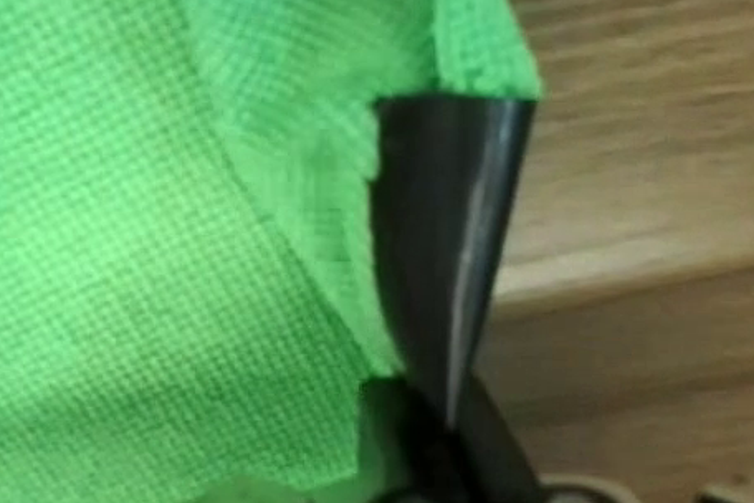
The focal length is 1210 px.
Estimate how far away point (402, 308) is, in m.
0.143
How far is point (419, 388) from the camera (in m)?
0.148
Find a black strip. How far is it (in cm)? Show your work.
Position in the image: (440, 212)
Opposite edges: (403, 372), (458, 94)
Size in pixels = sqrt((458 - 403)**2 + (372 - 94)**2) = 283 px
Actual size ~ 3.4 cm
Depth = focal length * actual size / size in pixels = 1210 * 3.4 / 283 = 14.5 cm
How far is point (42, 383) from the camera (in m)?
0.179
